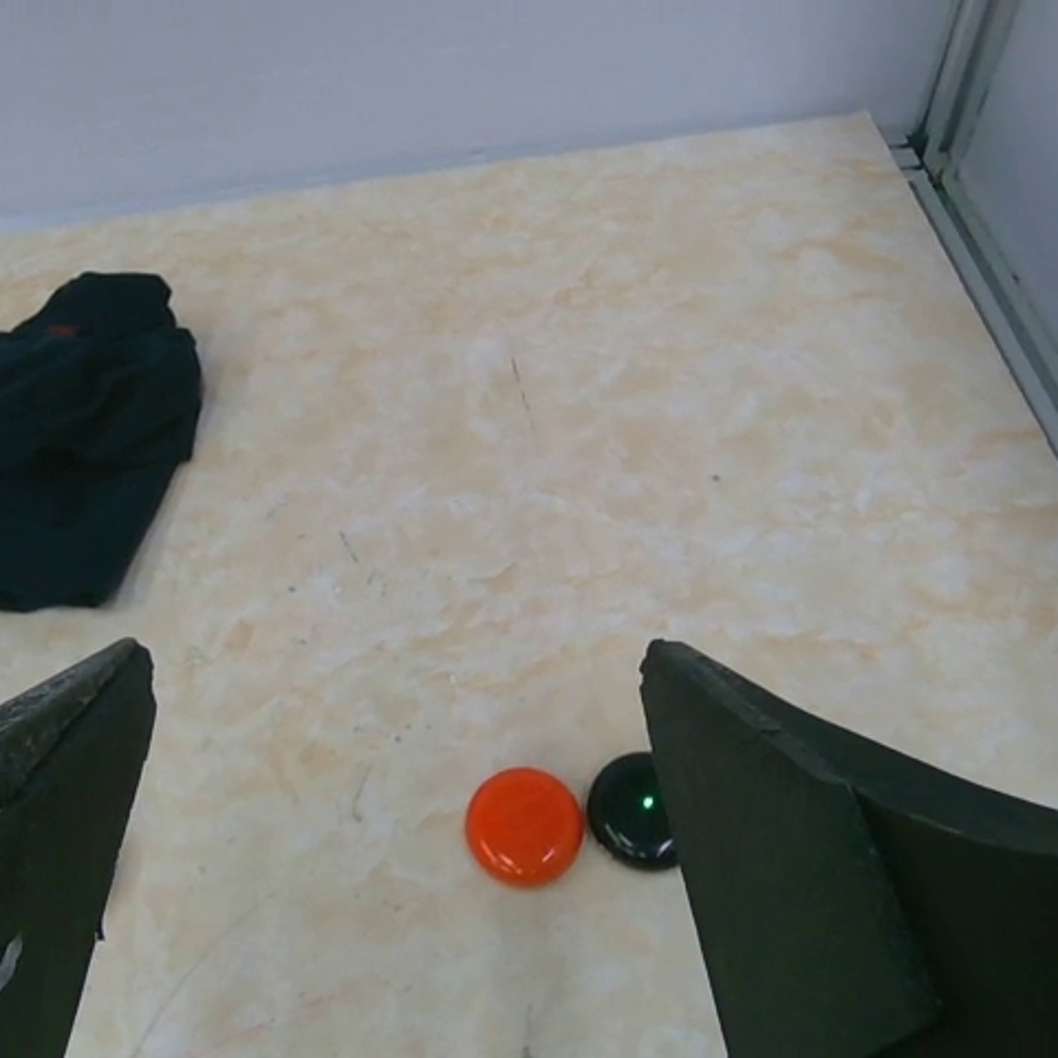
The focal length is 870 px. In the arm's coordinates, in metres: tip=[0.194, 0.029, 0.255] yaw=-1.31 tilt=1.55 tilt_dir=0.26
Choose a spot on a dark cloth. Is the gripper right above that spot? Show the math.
Dark cloth: at (25, 486)
Spot straight below the gripper: (519, 975)
Error right in the picture ≈ -0.262 m
Error up in the picture ≈ 0.257 m
Picture right, in the arm's axes = (cos(yaw), sin(yaw)) = (cos(-1.31), sin(-1.31)) = (0.258, -0.966)
Picture up, in the arm's axes = (-sin(yaw), cos(yaw)) = (0.966, 0.258)
Move = error right × picture right + error up × picture up = -0.262 × (0.258, -0.966) + 0.257 × (0.966, 0.258) = (0.181, 0.319) m
Target = tip + move = (0.194, 0.029) + (0.181, 0.319) = (0.375, 0.348) m
Length of the move = √(0.181² + 0.319²) = 0.367 m
Lined up (within 0.02 m)? 0.367 ≥ 0.02, so no
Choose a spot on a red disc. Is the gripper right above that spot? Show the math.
Red disc: at (525, 816)
Spot straight below the gripper: (519, 975)
Error right in the picture ≈ 0.008 m
Error up in the picture ≈ 0.056 m
Picture right, in the arm's axes = (cos(yaw), sin(yaw)) = (cos(-1.31), sin(-1.31)) = (0.258, -0.966)
Picture up, in the arm's axes = (-sin(yaw), cos(yaw)) = (0.966, 0.258)
Move = error right × picture right + error up × picture up = 0.008 × (0.258, -0.966) + 0.056 × (0.966, 0.258) = (0.056, 0.007) m
Target = tip + move = (0.194, 0.029) + (0.056, 0.007) = (0.250, 0.036) m
Length of the move = √(0.056² + 0.007²) = 0.056 m
Lined up (within 0.02 m)? 0.056 ≥ 0.02, so no
